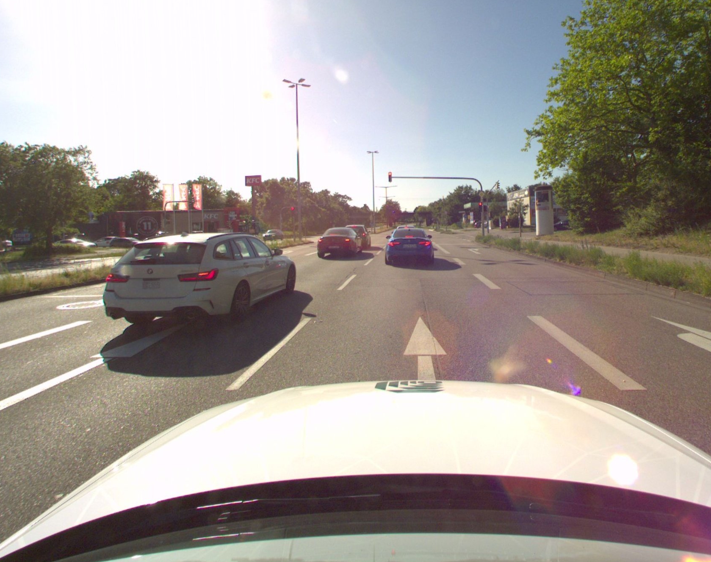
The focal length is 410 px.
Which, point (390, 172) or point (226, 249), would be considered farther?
point (390, 172)

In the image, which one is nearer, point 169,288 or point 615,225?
point 169,288

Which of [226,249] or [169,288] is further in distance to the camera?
[226,249]

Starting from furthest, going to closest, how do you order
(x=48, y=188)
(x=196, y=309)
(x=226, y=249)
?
(x=48, y=188) > (x=226, y=249) > (x=196, y=309)

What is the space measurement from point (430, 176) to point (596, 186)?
14602 millimetres

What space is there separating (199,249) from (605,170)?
75.2 ft

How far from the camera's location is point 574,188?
23047 mm

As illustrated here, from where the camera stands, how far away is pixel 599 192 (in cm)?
2181

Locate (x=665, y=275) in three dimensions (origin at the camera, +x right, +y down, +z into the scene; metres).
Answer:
(6.80, -0.09, 8.31)

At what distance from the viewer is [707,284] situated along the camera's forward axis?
7.00 m

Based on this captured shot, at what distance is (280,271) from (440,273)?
5668 millimetres

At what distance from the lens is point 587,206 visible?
2262 cm

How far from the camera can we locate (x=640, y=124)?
67.5 feet

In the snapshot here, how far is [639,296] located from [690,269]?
2.30 m

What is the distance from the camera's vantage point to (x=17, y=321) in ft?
25.8

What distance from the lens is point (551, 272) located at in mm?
12399

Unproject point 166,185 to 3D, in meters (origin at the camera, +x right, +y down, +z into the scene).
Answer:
(-27.89, -14.40, 64.12)

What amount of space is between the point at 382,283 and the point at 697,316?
677cm

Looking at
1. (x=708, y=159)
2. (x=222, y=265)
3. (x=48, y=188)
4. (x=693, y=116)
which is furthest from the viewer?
(x=48, y=188)

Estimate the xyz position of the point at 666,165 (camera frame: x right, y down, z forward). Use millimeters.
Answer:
(14577, -5225, 17102)

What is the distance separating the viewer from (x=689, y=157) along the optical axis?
1614cm

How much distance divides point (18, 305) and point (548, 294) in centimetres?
1117

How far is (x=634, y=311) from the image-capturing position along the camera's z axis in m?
6.73
